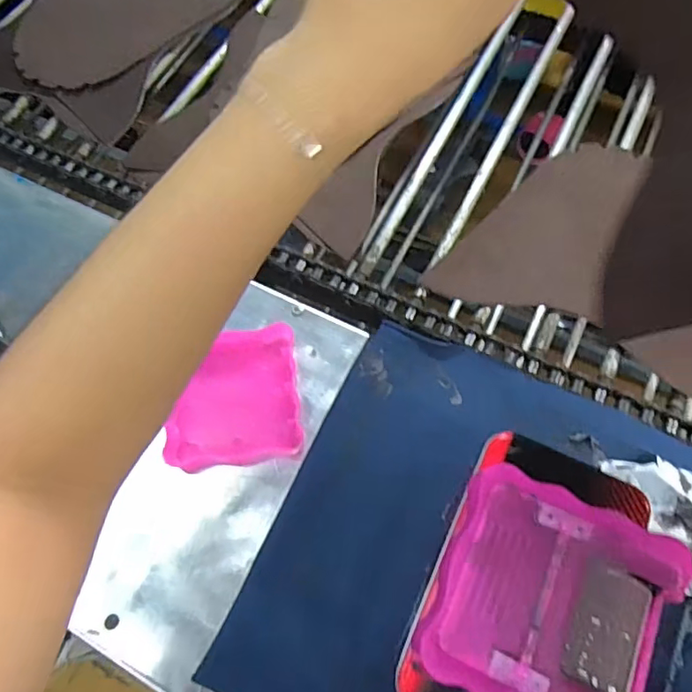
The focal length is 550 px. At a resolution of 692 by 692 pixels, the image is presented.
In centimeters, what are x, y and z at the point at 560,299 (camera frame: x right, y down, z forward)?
(18.8, -4.1, 48.4)

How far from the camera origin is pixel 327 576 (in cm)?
39.2

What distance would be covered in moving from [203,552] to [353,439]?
0.463 ft

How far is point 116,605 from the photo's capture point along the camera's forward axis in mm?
403

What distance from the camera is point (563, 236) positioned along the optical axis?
0.505 meters

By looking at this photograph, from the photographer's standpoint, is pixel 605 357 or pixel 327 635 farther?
pixel 605 357

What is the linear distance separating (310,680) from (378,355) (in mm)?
232

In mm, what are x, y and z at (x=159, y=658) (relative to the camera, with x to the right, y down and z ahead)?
(-130, 217, 392)

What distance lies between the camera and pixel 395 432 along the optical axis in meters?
0.431

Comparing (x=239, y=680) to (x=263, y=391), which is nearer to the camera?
(x=239, y=680)

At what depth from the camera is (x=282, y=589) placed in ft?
1.287

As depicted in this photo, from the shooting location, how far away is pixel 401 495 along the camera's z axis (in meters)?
0.412

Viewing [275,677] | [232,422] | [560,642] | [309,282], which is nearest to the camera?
[560,642]

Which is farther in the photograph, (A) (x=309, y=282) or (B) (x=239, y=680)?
(A) (x=309, y=282)

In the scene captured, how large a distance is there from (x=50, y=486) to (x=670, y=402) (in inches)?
17.79

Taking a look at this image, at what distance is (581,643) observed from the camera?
0.869ft

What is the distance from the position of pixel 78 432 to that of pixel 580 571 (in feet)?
0.784

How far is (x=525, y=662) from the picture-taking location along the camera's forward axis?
26.2 cm

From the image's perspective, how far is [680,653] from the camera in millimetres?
373

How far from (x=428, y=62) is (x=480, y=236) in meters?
0.347

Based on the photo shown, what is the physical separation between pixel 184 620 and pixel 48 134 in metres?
0.520

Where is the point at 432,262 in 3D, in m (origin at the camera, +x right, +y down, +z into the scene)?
(0.081, -0.079, 0.520)

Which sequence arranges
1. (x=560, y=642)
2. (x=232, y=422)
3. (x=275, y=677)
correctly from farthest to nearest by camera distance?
(x=232, y=422)
(x=275, y=677)
(x=560, y=642)
